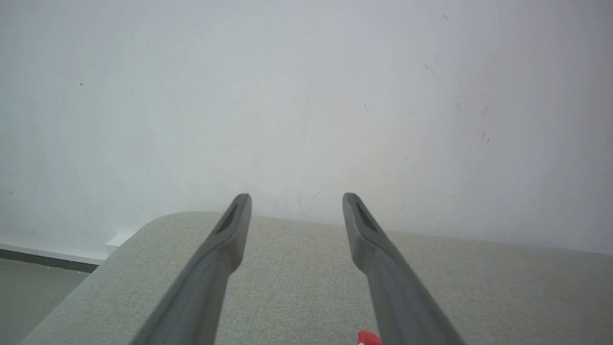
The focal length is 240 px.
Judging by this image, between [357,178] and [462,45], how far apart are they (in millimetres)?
360

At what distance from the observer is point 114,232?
2.311ft

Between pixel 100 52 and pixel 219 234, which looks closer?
pixel 219 234

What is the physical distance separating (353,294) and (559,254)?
48.2 centimetres

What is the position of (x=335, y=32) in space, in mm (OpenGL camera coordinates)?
(63, 271, -476)

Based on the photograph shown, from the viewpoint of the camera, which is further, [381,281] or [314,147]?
[314,147]

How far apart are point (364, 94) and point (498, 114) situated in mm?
310

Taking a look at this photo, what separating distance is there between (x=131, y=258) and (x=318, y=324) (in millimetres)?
299

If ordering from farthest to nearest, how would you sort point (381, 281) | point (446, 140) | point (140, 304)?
point (446, 140), point (140, 304), point (381, 281)

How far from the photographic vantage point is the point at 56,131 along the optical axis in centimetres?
58.6

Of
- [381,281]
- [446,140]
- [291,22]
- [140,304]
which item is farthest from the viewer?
[446,140]

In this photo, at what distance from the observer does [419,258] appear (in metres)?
0.390

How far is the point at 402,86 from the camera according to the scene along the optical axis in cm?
50.8

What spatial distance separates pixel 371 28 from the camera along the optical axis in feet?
1.545

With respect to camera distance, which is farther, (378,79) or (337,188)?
(337,188)

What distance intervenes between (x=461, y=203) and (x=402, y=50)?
0.413 meters

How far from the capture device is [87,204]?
26.41 inches

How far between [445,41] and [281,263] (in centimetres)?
52.8

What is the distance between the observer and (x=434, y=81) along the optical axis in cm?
50.2

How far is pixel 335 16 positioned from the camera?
18.34 inches

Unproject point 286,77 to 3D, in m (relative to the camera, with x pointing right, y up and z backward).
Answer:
(-0.039, 0.192, -0.511)

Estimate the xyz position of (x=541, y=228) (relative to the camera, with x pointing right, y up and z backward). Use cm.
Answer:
(65.7, -17.2, -62.5)

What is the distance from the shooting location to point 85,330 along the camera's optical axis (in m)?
0.241
